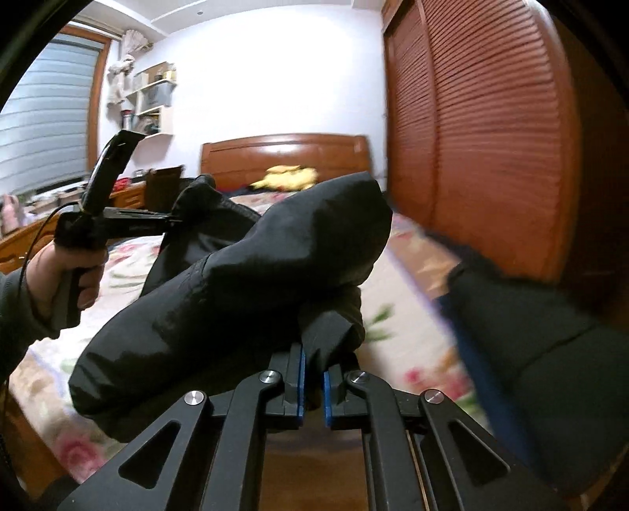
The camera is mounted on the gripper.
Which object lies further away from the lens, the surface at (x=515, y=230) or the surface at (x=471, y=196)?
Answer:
The surface at (x=471, y=196).
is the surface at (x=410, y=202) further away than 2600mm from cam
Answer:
No.
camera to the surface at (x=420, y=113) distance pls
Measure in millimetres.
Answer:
Approx. 915mm.
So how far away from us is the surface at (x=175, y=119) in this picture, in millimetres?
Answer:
Approx. 1615mm.
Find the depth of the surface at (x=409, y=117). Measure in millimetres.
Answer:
Approx. 1058mm.
